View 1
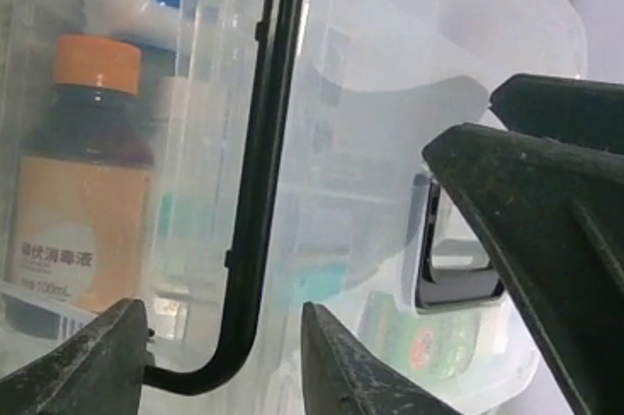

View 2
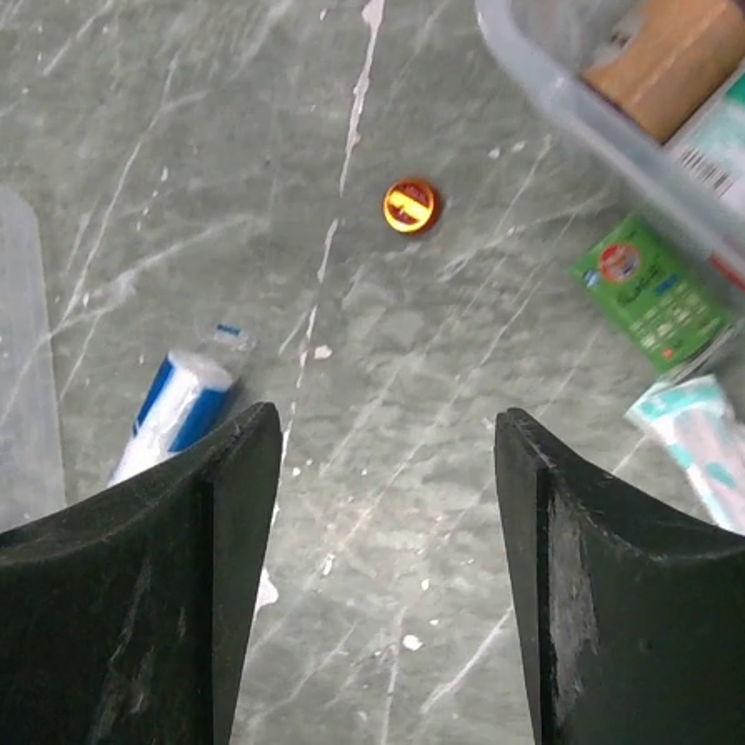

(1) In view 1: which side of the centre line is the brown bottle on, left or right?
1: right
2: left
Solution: 2
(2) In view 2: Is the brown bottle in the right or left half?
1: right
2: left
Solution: 1
